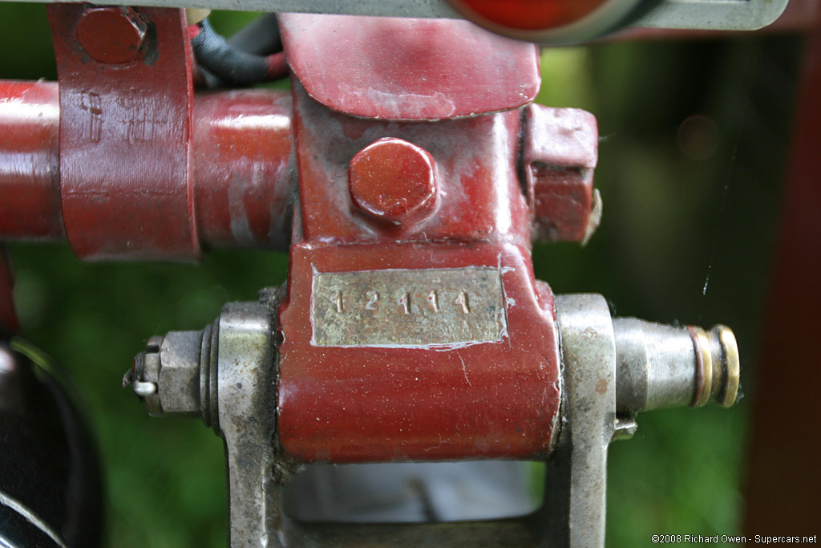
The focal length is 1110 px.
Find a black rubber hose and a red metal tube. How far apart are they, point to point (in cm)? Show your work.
Black rubber hose: pixel (228, 59), depth: about 32.3 cm
Red metal tube: pixel (244, 169), depth: about 30.2 cm
Offset in the image plane: about 3.5 cm
Depth offset = 32.3 - 30.2 = 2.1 cm
Straight-line distance = sqrt(offset in the image plane^2 + depth offset^2) = sqrt(3.5^2 + 2.1^2) = 4.1 cm
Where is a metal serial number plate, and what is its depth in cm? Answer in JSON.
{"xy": [408, 306], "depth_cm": 28.1}
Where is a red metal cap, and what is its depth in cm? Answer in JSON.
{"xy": [407, 67], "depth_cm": 29.3}
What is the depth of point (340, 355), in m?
0.277
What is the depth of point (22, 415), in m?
0.306
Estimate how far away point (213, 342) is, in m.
0.286
